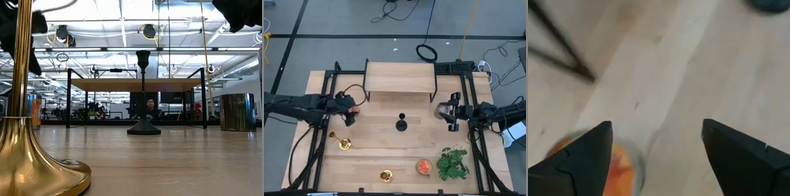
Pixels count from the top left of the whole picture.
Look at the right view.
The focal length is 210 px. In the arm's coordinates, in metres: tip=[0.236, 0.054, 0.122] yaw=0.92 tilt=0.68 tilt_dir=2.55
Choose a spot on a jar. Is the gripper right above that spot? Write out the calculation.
Jar: at (621, 168)
Where the gripper would land: (651, 146)
Error right in the image: about -0.033 m
Error up in the image: about -0.025 m
Image right, in the arm's axes = (cos(yaw), sin(yaw)) = (cos(0.92), sin(0.92)) = (0.606, 0.796)
Image up, in the arm's axes = (-sin(yaw), cos(yaw)) = (-0.796, 0.606)
Move = error right * image right + error up * image up = -0.033 * (0.606, 0.796) + (-0.025) * (-0.796, 0.606) = (0.000, -0.041) m
Goal = tip + move = (0.236, 0.054) + (0.000, -0.041) = (0.236, 0.013) m
Distance to move = sqrt(0.000^2 + (-0.041)^2) = 0.041 m
Lined up (within 0.02 m)? 0.041 >= 0.02, so no
